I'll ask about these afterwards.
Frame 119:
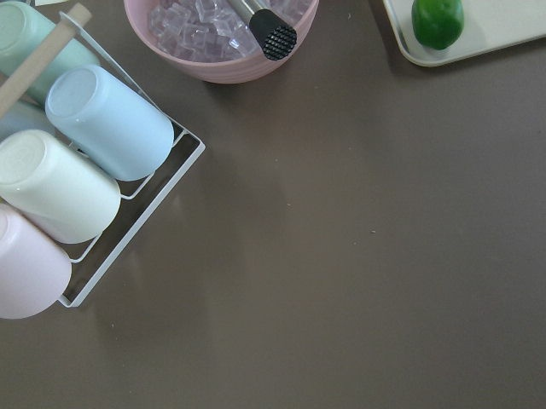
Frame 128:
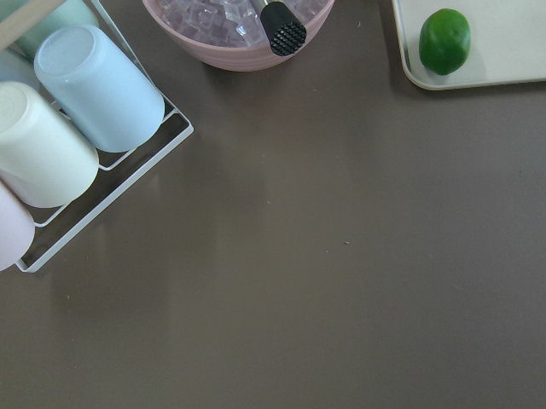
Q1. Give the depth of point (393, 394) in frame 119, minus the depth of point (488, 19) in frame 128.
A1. -8.7 cm.

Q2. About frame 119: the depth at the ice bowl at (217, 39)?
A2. 40.9 cm.

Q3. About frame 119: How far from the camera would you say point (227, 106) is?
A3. 45.2 cm.

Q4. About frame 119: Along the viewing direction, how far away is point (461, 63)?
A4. 42.5 cm.

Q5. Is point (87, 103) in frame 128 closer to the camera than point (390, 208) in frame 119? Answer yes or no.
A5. Yes.

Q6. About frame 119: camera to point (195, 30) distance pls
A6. 41.0 cm.

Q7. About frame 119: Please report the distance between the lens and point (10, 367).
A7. 41.9 cm.

